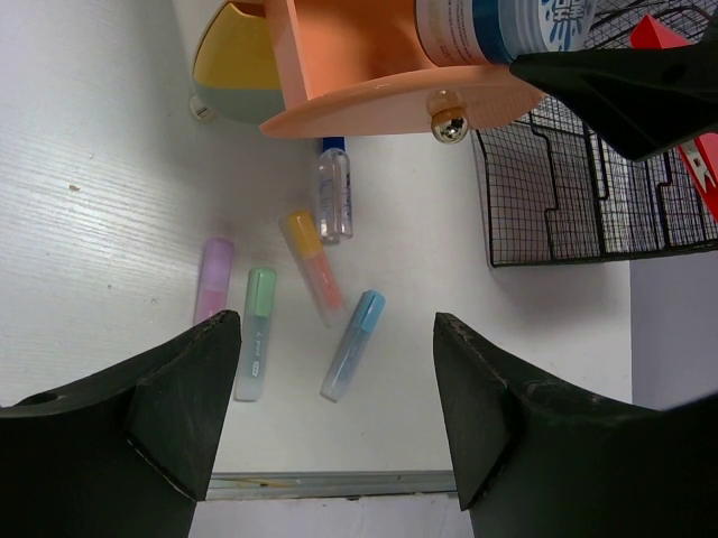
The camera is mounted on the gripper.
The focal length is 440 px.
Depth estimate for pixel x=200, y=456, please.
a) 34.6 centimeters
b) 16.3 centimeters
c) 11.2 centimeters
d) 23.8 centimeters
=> c) 11.2 centimeters
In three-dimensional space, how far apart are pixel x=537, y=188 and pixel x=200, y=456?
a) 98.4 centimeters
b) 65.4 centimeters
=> b) 65.4 centimeters
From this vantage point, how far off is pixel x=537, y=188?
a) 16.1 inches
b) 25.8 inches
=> b) 25.8 inches
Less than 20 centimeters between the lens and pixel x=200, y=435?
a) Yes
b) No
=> a) Yes
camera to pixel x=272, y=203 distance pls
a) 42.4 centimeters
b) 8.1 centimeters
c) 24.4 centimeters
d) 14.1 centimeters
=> a) 42.4 centimeters
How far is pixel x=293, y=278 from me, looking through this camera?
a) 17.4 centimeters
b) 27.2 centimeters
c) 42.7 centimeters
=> c) 42.7 centimeters
